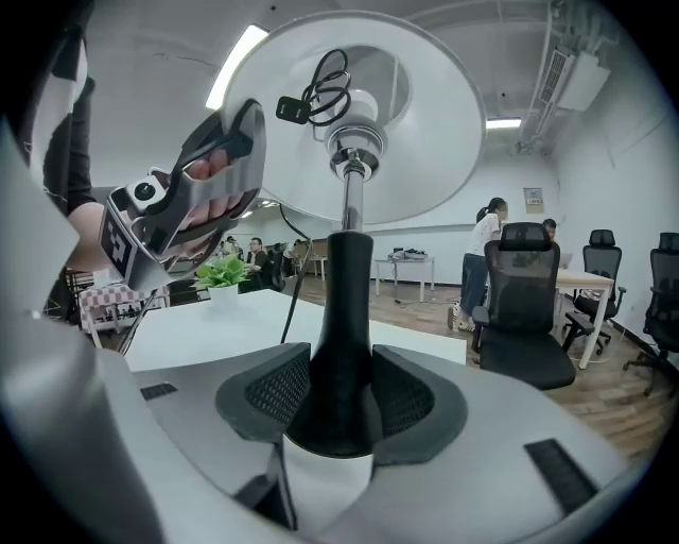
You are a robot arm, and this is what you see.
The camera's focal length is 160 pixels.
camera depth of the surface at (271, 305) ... 0.60 m
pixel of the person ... (479, 255)
